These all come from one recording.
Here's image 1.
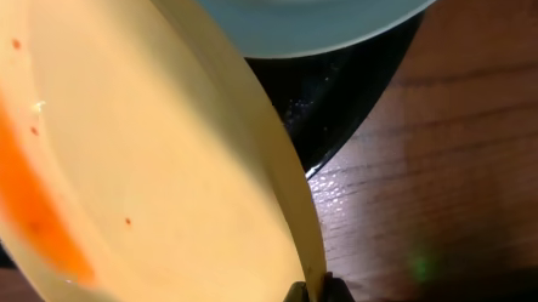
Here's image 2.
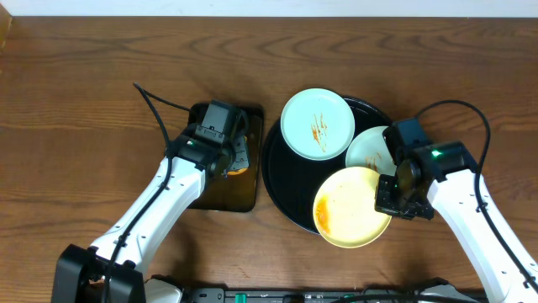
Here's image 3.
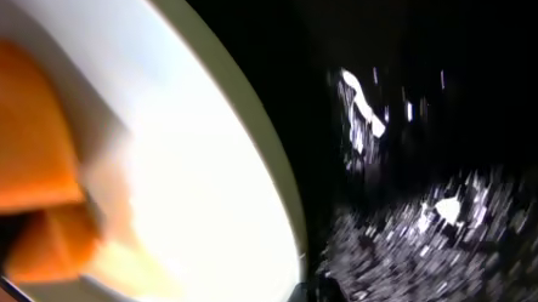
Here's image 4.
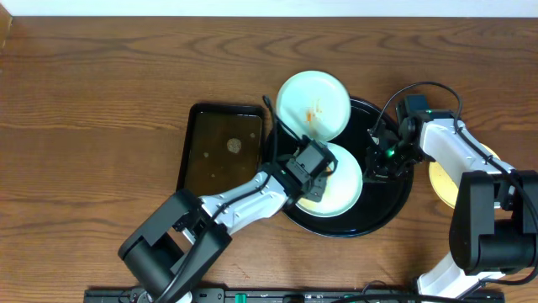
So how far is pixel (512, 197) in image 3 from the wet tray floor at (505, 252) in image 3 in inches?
0.7 inches
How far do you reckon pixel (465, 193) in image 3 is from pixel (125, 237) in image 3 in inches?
5.2 inches
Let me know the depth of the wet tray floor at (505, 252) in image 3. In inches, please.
3.5 inches
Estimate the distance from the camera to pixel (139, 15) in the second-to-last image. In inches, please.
3.9 inches
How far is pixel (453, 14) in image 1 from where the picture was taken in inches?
6.6 inches
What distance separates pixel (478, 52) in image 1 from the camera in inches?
6.8 inches
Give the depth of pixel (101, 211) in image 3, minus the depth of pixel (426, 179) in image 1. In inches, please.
-1.7 inches
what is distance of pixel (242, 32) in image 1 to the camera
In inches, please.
6.3 inches
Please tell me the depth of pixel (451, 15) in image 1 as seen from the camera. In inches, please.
6.6 inches
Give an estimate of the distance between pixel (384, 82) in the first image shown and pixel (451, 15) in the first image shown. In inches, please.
1.8 inches
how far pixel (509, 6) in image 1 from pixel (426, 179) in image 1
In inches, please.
3.5 inches
